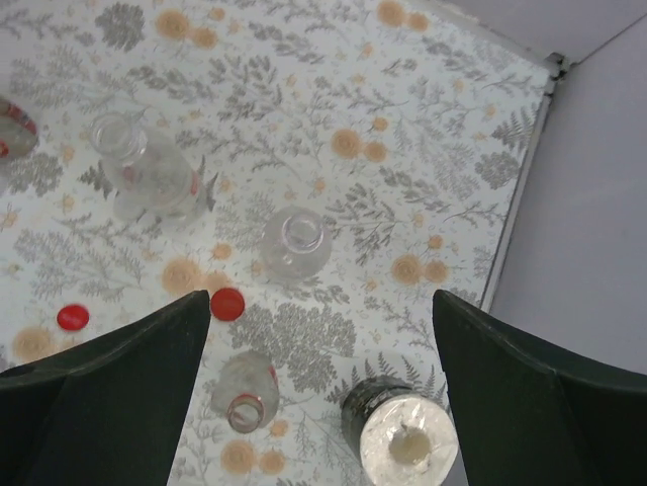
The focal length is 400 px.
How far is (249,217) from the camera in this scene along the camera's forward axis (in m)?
0.49

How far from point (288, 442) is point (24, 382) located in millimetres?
460

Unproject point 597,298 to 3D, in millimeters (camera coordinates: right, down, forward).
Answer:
(282, 52, 404)

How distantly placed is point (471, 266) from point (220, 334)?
0.34 meters

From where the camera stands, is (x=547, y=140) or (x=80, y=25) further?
(x=547, y=140)

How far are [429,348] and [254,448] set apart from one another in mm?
247

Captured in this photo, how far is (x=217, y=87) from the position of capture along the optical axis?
0.50 m

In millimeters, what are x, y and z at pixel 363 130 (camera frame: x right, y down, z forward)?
(52, -155, 525)

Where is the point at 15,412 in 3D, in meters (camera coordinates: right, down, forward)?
(-0.044, 0.024, 0.056)

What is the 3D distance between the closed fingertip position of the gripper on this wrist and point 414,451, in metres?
0.32

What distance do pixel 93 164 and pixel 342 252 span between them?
314 millimetres

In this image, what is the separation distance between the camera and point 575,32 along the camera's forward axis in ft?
1.81

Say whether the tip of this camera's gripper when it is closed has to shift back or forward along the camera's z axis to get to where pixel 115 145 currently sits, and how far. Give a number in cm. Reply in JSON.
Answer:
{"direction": "forward", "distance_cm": 11.2}

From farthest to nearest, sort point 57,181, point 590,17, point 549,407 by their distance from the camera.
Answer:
point 590,17, point 57,181, point 549,407

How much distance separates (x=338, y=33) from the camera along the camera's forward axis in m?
0.53

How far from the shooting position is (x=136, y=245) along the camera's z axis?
1.517 ft

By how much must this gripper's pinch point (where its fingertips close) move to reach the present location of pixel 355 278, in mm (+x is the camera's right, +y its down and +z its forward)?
(41, 21, 355)

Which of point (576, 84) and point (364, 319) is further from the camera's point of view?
point (576, 84)

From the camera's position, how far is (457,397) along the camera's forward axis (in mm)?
121

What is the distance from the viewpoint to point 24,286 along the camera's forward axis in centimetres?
43.8

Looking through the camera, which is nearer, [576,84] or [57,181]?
[57,181]

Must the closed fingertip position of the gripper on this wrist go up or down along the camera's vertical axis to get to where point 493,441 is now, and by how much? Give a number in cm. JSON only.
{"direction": "down", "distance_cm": 2.8}

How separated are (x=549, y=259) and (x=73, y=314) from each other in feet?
1.86

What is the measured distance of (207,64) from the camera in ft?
1.63

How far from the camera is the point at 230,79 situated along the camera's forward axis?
0.50m

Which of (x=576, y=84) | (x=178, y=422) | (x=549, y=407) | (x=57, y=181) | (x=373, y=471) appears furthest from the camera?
(x=576, y=84)

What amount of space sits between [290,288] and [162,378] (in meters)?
0.38
